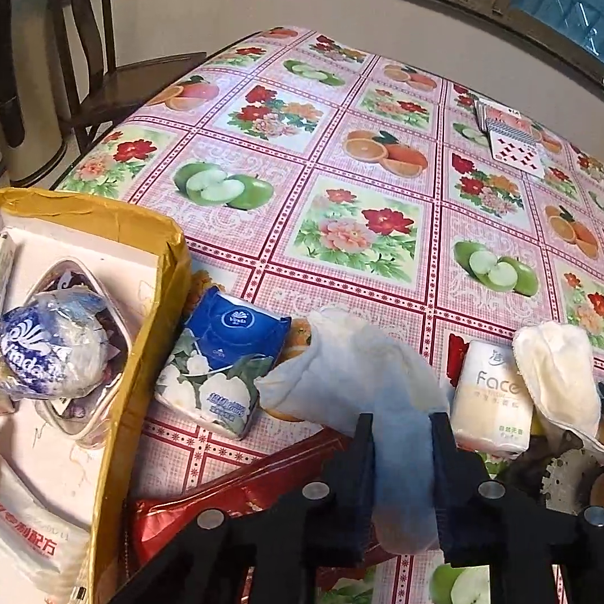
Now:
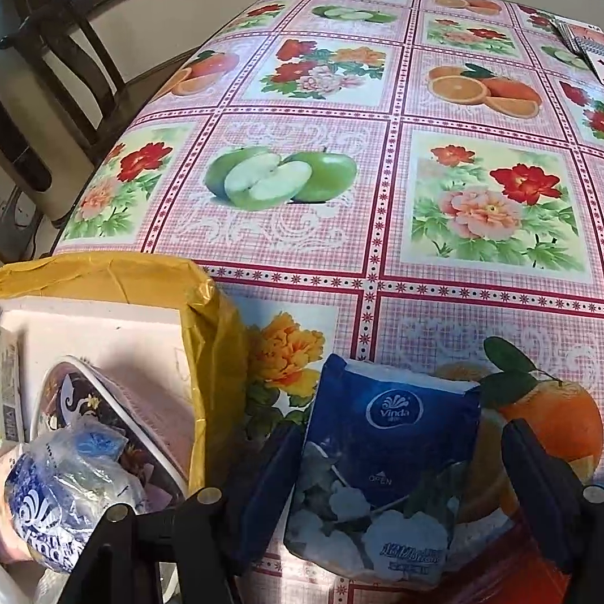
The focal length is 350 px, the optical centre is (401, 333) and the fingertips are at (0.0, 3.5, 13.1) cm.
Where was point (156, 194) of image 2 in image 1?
[139, 177]
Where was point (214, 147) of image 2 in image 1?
[185, 156]
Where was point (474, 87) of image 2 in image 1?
[376, 150]
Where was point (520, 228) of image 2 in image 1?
[369, 248]
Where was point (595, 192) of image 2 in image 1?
[440, 234]
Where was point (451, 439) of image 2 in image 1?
[265, 342]
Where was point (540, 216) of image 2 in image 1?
[388, 243]
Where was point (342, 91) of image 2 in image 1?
[281, 136]
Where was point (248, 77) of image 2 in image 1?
[221, 109]
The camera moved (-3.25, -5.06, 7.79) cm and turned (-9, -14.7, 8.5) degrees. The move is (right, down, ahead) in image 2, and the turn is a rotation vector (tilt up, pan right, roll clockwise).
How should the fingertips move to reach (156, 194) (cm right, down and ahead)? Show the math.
Match in image 1: (139, 177)
Lens distortion: too large to triangulate
Depth by eye: about 15.6 cm
Right of the camera: about -14.4 cm
Down from the camera: about -8.2 cm
Offset = (right, down, depth) - fingertips = (-14.4, -8.2, 15.6) - (0.0, 3.5, 13.1) = (-14.4, -11.7, 2.5) cm
Between the fingers? no
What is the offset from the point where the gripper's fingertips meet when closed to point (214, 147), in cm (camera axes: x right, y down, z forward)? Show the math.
Match in image 1: (185, 156)
Lens distortion: too large to triangulate
Depth by eye: about 17.1 cm
Right of the camera: about -11.6 cm
Down from the camera: about -11.5 cm
Offset = (right, down, depth) - fingertips = (-11.6, -11.5, 17.1) - (0.0, 3.5, 13.1) = (-11.6, -15.0, 4.0) cm
Between the fingers? no
